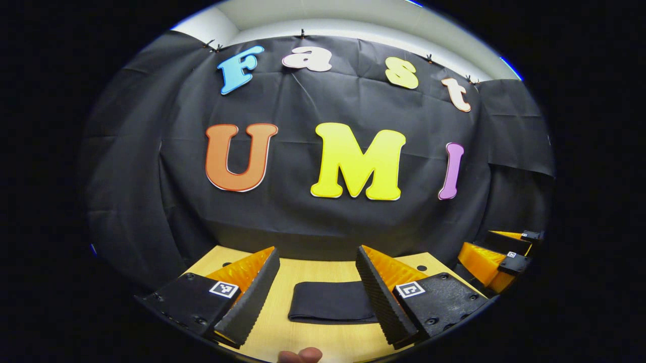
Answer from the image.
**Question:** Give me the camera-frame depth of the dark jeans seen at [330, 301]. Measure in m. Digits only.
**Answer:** 0.397

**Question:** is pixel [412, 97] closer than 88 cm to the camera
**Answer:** Yes.

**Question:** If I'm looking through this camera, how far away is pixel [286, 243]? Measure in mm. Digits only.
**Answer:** 600

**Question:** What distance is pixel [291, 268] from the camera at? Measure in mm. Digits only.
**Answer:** 587

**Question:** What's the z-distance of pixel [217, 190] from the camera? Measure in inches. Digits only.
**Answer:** 22.1

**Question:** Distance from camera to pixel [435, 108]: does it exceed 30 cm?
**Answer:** Yes.

